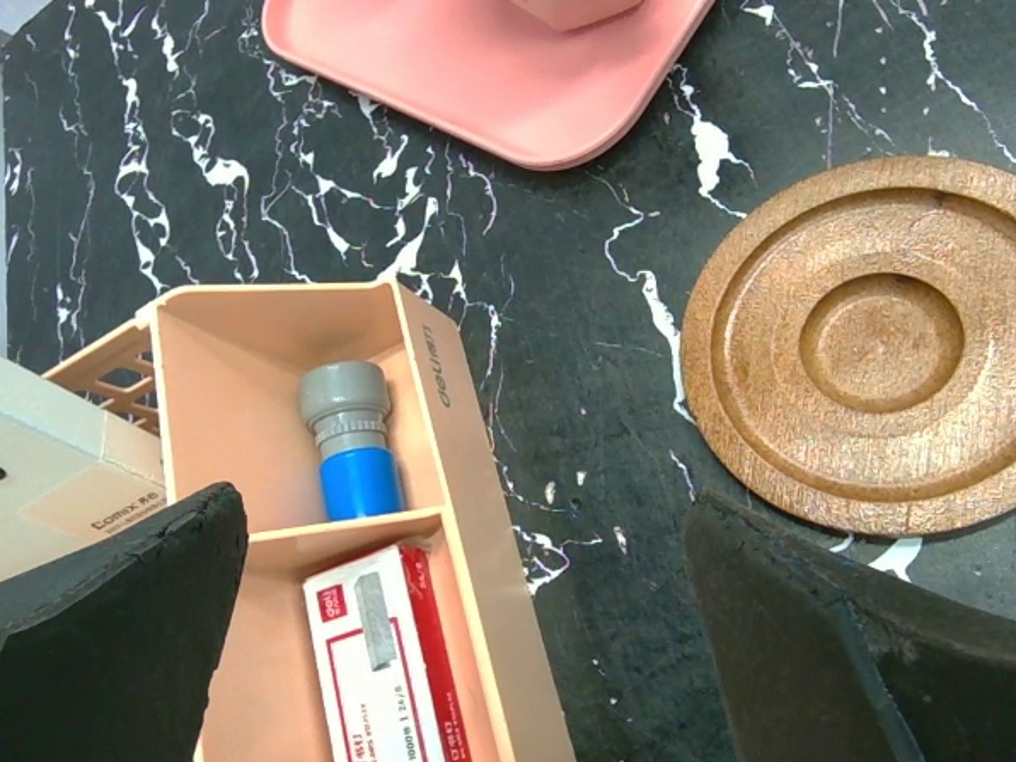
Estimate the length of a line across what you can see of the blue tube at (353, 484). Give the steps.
Real span: about 2.5 cm
Edges: (323, 489), (396, 477)
Apparent span = sqrt((396 - 323)^2 + (489 - 477)^2) = 74 px
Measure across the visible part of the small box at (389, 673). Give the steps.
Real span: about 4.0 cm
Edges: (320, 688), (447, 661)
Apparent span = sqrt((447 - 320)^2 + (688 - 661)^2) = 130 px
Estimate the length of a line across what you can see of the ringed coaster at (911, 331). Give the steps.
Real span: about 10.7 cm
Edges: (907, 157), (907, 534)
Apparent span = 534 - 157 = 377 px
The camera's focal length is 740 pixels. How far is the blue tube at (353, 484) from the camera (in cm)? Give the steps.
Distance = focal length * real span / apparent span = 740 * 2.5 / 74 = 25.0 cm
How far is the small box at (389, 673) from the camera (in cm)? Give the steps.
Distance = focal length * real span / apparent span = 740 * 4.0 / 130 = 22.8 cm
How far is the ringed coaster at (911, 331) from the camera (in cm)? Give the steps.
Distance = focal length * real span / apparent span = 740 * 10.7 / 377 = 21.0 cm
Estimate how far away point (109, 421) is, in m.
0.217
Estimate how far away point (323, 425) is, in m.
0.264
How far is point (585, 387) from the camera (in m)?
0.252
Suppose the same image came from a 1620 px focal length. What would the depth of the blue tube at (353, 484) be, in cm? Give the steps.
Distance = focal length * real span / apparent span = 1620 * 2.5 / 74 = 54.7 cm
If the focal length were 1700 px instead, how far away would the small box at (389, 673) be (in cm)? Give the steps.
Distance = focal length * real span / apparent span = 1700 * 4.0 / 130 = 52.3 cm
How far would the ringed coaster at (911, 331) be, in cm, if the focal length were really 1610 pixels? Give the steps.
Distance = focal length * real span / apparent span = 1610 * 10.7 / 377 = 45.7 cm
